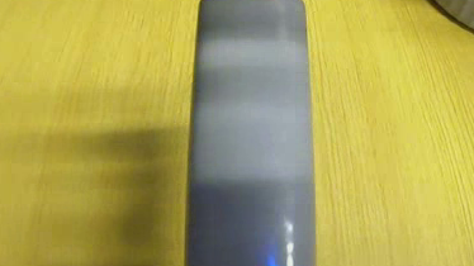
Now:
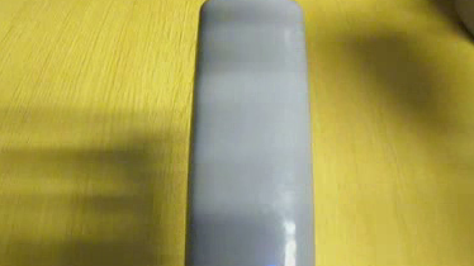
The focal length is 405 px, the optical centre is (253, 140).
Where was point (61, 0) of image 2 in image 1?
out of view
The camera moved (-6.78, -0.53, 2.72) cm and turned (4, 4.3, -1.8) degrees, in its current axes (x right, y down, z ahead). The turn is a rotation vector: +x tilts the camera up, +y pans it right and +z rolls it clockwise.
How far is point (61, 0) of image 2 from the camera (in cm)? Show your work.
In image 1: out of view, so can't triangulate
Depth ≈ 38.7 cm
